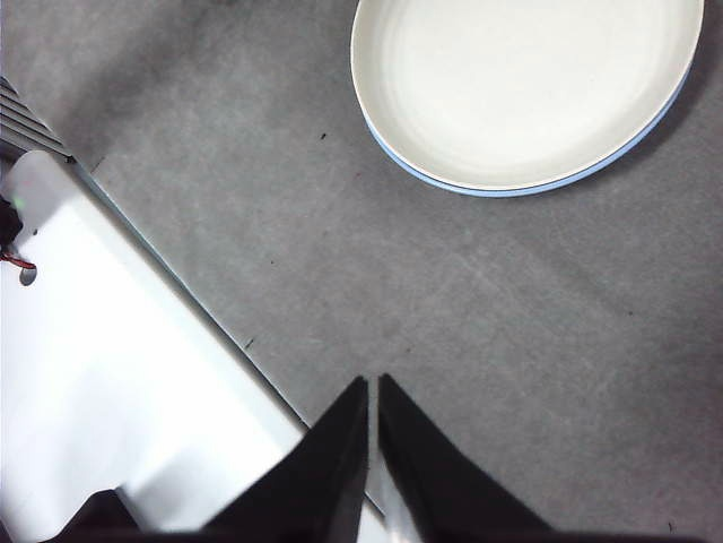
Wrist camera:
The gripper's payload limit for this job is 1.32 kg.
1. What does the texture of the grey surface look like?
It looks mottled and finely speckled, with a few small dark marks scattered on it.
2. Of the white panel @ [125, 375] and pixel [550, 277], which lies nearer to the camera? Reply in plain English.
It looks like pixel [550, 277] is nearer.
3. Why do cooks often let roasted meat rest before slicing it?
Resting helps the meat hold on to more of its juices when it is cut.
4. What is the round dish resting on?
A grey, speckled surface
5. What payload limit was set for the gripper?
1.32 kg
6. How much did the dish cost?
The photo can't show what the dish cost.
